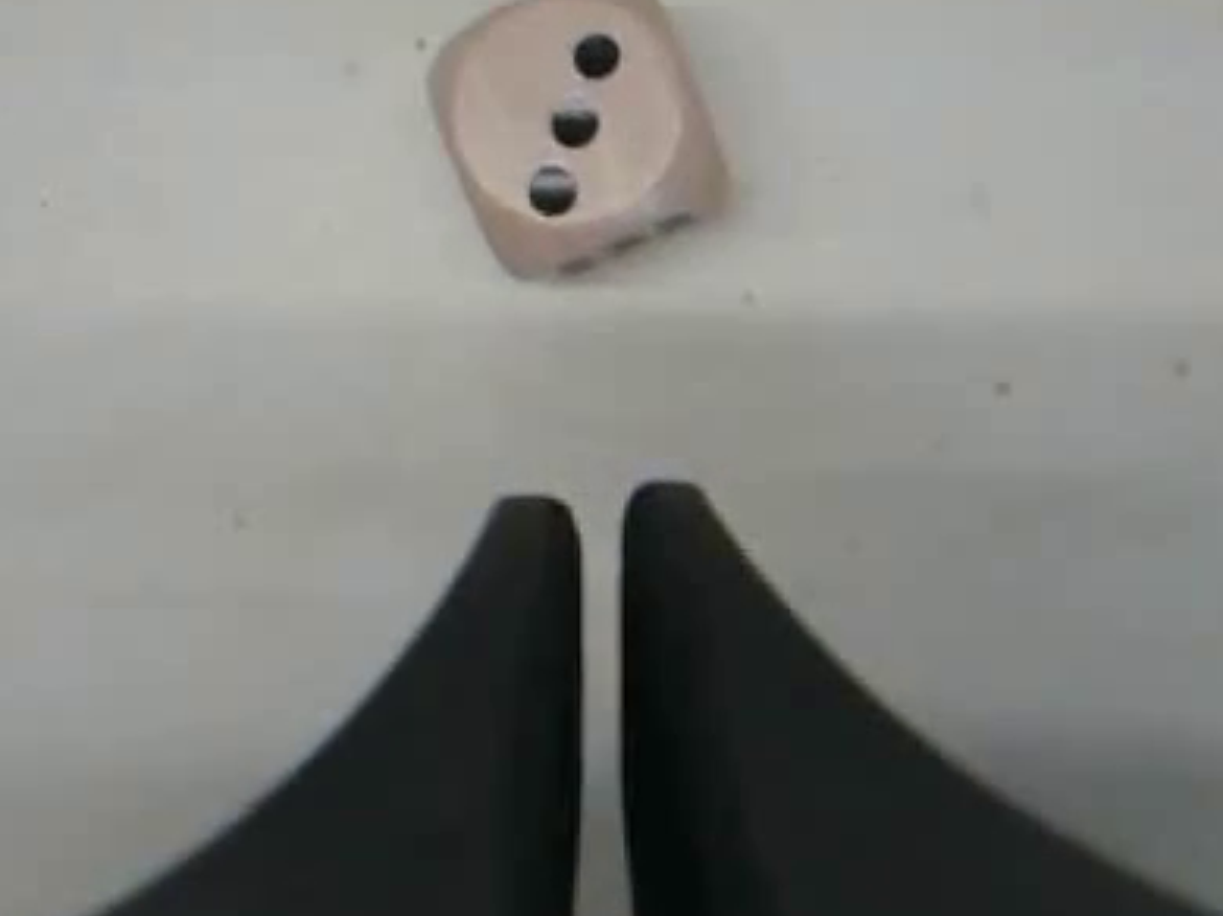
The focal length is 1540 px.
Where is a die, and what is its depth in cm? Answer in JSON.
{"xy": [572, 111], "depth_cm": 17.1}
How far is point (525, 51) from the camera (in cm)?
17.3
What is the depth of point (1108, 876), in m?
0.065
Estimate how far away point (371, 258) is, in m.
0.203
